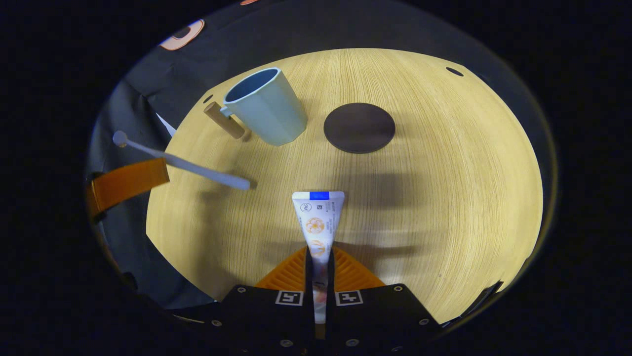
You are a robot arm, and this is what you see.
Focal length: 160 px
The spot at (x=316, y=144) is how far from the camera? About 208 millimeters
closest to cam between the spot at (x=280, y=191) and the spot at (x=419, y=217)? The spot at (x=419, y=217)
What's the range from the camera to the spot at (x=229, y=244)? About 210 millimeters
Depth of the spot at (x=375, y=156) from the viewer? About 178 millimeters
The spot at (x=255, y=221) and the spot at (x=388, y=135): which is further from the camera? The spot at (x=255, y=221)
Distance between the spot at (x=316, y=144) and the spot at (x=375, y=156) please About 80 millimeters
